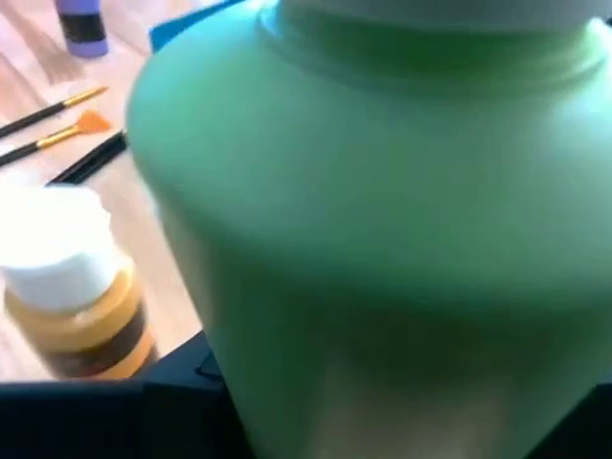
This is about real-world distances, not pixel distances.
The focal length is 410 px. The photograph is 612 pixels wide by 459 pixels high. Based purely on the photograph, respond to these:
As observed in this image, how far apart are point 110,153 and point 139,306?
0.182 meters

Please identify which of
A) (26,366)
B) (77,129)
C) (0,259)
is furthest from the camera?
(77,129)

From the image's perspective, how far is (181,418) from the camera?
42mm

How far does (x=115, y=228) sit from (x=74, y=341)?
13.0 centimetres

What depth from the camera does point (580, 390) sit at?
4.6 centimetres

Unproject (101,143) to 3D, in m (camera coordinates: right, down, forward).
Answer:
(-0.139, -0.059, 0.287)

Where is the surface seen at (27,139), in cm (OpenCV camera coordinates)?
(-18.5, -6.0, 28.2)

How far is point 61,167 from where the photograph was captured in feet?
0.870

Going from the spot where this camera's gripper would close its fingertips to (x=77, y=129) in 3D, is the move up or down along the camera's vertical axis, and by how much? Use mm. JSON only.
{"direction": "up", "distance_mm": 87}

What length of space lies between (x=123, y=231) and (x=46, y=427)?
215mm

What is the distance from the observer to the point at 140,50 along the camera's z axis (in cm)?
38.8

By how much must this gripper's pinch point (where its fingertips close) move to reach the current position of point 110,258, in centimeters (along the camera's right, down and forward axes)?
(-6.8, -1.0, 0.5)

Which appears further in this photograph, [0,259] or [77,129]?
[77,129]

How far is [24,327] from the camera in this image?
11.3 centimetres

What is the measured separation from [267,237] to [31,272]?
0.085 metres

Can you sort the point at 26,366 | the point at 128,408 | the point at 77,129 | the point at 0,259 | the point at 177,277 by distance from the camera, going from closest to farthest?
1. the point at 128,408
2. the point at 0,259
3. the point at 26,366
4. the point at 177,277
5. the point at 77,129

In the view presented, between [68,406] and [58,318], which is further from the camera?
[58,318]

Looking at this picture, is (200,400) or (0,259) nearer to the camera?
(200,400)

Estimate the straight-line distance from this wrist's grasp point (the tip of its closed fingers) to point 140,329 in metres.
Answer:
0.076

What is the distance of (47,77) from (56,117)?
0.063 m

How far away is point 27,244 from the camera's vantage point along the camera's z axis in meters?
0.099

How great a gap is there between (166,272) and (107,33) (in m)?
0.308

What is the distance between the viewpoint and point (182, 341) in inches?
7.59

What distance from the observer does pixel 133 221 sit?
24.1 cm

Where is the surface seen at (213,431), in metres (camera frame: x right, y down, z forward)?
(-0.011, 0.025, 0.051)

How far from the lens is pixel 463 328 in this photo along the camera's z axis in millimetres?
38

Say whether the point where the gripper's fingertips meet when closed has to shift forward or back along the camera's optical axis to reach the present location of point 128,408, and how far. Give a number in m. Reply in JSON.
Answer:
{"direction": "back", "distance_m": 0.074}
